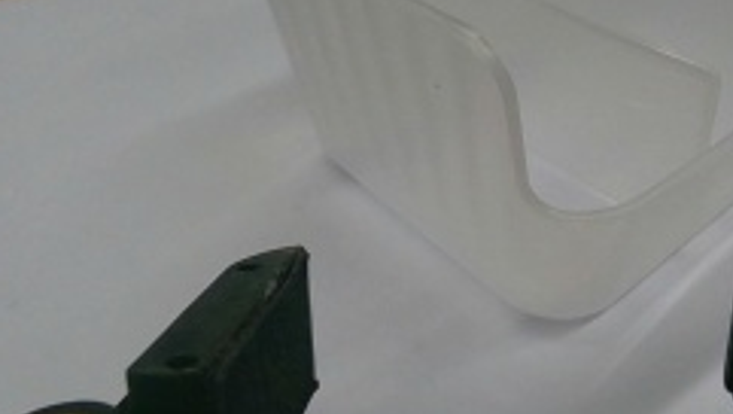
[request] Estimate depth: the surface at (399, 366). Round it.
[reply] about 7 inches
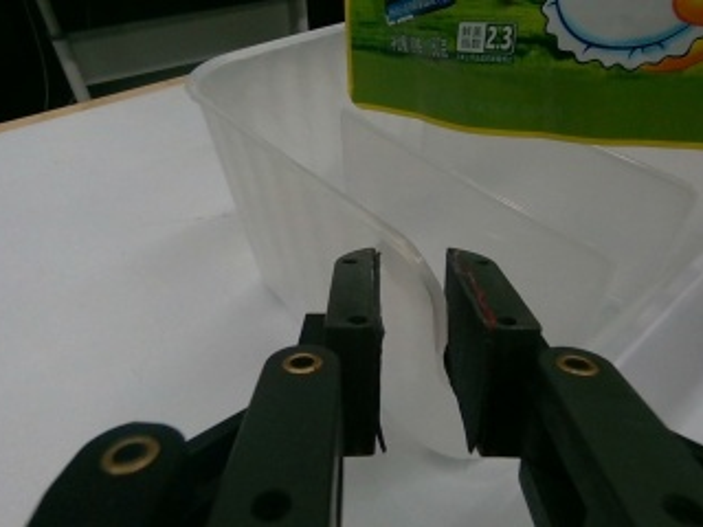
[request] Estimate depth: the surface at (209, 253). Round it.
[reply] about 9 inches
